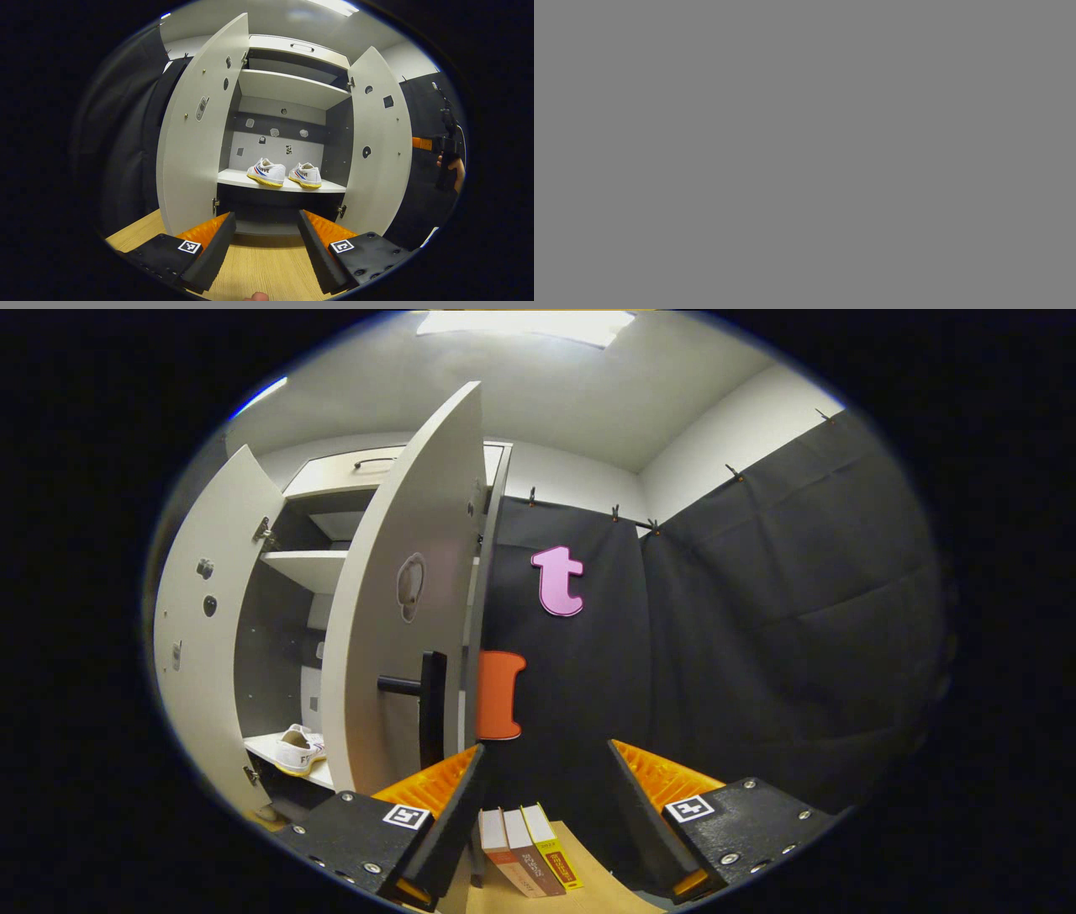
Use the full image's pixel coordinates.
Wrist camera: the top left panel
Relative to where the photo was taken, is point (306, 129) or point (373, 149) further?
point (306, 129)

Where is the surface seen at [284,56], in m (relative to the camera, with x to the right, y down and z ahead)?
(0.086, -0.507, 0.465)

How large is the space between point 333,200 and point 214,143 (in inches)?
21.08

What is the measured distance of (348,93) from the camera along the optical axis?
0.456 metres

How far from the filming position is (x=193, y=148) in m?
0.214

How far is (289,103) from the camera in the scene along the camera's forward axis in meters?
0.692

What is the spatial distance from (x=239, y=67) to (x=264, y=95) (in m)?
0.266

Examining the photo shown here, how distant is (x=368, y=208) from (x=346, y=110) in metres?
0.469

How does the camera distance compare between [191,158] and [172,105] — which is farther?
[191,158]

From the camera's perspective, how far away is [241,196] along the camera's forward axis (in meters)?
0.700

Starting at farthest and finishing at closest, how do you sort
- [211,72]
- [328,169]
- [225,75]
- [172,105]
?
1. [328,169]
2. [225,75]
3. [211,72]
4. [172,105]

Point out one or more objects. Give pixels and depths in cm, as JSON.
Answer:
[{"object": "shoe cabinet", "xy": [291, 88], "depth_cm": 52.7}]

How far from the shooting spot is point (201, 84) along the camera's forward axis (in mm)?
183

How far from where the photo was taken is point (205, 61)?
161mm

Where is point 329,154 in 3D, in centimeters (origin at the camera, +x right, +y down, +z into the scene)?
(32.1, 1.3, 63.7)

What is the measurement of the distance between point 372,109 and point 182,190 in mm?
574

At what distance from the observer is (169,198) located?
0.461 ft

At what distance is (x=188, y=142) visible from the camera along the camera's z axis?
19.0 centimetres
